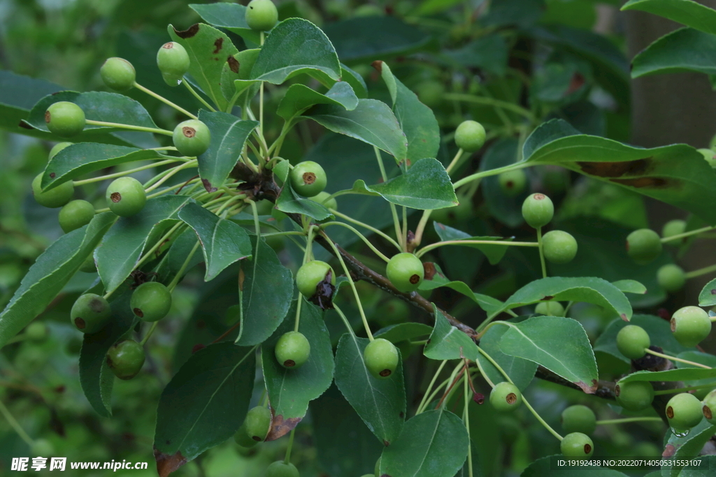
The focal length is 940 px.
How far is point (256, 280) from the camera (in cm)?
23.5
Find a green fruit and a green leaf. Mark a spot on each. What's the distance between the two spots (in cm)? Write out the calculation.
Green fruit: at (173, 62), depth ≈ 23.8 cm
Green leaf: at (301, 378), depth ≈ 23.3 cm
Difference across the image ≈ 8.6 cm
Depth difference = 23.8 - 23.3 = 0.5 cm
Straight-line distance = √(difference across the image² + depth difference²) = √(8.6² + 0.5²) = 8.6 cm
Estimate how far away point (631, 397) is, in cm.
23.8
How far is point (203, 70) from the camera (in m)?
0.249
